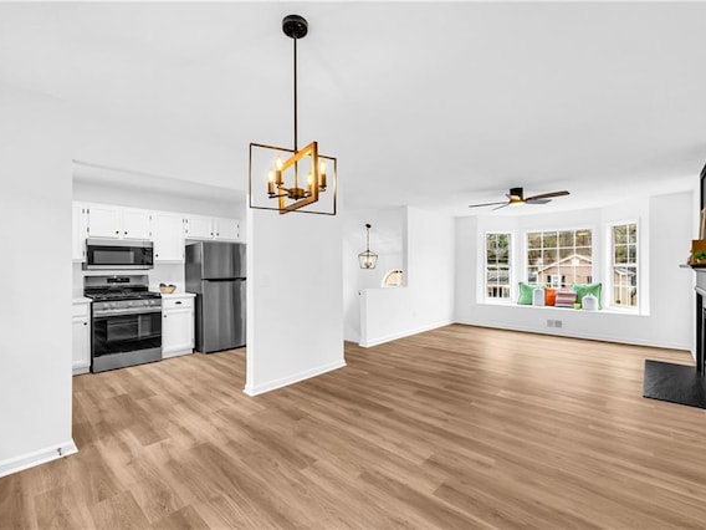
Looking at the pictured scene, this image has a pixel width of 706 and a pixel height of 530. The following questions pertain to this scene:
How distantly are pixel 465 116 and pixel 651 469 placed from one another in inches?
109

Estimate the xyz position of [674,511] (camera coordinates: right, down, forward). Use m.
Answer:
(1.73, 1.33, 2.05)

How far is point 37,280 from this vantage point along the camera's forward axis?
248 centimetres

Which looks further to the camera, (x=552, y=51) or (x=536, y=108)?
(x=536, y=108)

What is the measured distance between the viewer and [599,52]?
210cm

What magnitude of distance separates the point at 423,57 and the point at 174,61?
1.46 meters

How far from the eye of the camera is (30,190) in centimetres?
246

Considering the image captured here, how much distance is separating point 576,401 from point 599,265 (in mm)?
4453

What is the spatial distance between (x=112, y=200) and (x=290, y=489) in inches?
193

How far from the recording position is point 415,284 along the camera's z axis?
7170 mm

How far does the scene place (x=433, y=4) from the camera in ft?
5.56

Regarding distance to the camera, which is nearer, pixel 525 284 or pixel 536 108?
pixel 536 108

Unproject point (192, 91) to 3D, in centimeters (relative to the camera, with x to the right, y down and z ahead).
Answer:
(-112, -120, 249)

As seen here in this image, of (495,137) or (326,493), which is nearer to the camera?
(326,493)

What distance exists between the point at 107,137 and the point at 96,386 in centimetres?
276

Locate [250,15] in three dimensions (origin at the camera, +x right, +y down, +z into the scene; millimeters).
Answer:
(-496, -1197, 1740)

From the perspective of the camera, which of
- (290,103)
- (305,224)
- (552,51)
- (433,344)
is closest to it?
(552,51)

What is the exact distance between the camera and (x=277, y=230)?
395 cm

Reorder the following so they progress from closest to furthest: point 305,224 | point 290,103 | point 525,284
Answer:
point 290,103 → point 305,224 → point 525,284

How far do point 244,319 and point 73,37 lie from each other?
14.6 feet

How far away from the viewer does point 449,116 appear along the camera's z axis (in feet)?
9.77

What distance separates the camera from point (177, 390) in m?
3.85

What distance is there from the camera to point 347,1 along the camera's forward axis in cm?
167
